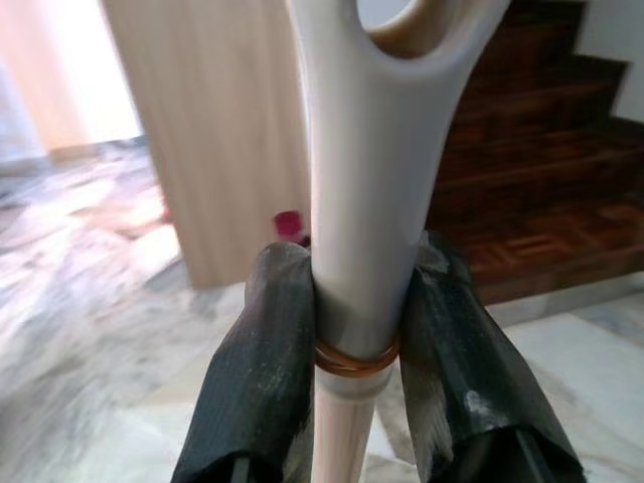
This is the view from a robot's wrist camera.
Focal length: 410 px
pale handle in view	Yes.
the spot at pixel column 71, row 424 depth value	1001 mm.
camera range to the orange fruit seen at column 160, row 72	Orange fruit not found.
